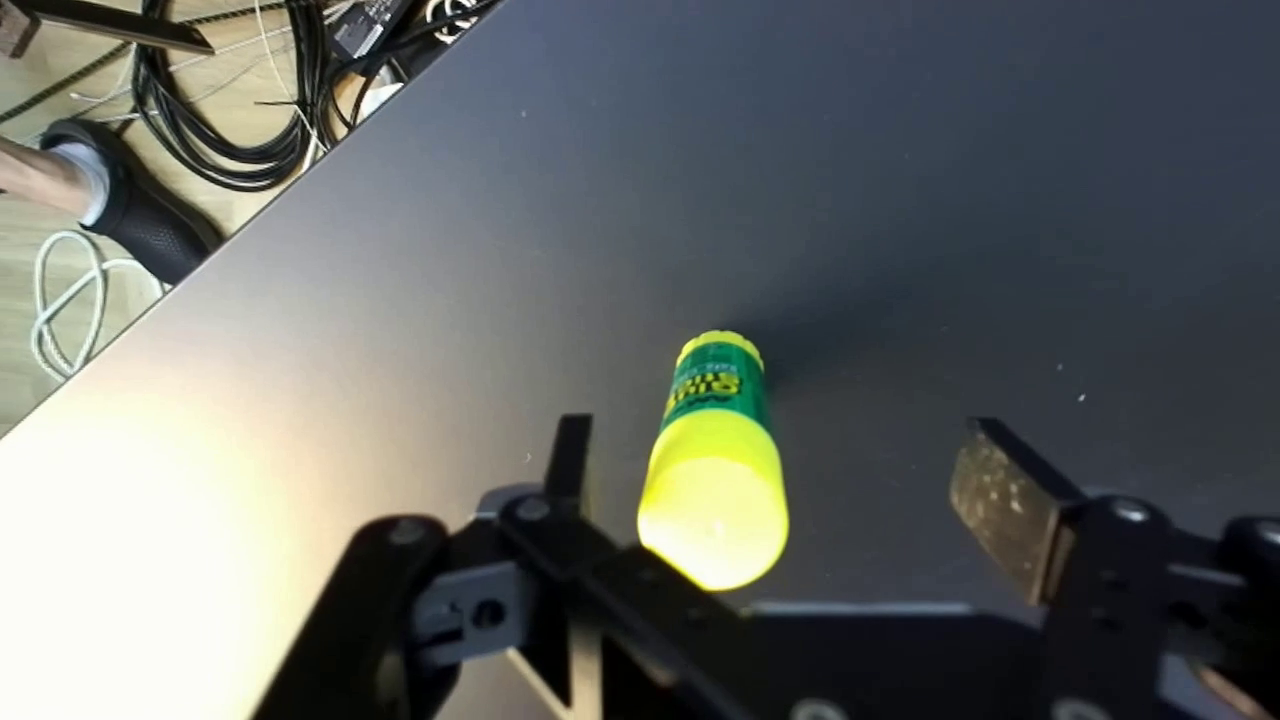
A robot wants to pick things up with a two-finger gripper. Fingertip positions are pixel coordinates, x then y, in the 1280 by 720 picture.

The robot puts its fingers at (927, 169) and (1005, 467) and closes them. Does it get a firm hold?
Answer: No

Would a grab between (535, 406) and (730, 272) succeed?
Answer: No

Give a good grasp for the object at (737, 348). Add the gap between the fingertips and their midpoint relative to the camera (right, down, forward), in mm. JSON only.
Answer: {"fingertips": [[669, 562], [794, 354]], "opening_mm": 61, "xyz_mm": [20, 24, 176]}

